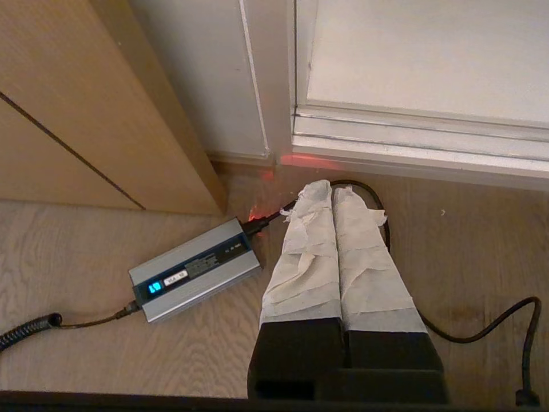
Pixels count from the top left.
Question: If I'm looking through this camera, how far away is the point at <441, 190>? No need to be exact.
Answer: 0.78 m

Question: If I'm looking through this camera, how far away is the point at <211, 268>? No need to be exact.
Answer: 0.69 m

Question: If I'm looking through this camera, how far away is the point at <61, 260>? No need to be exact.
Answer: 0.77 m

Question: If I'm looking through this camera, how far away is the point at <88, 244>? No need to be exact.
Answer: 0.78 m

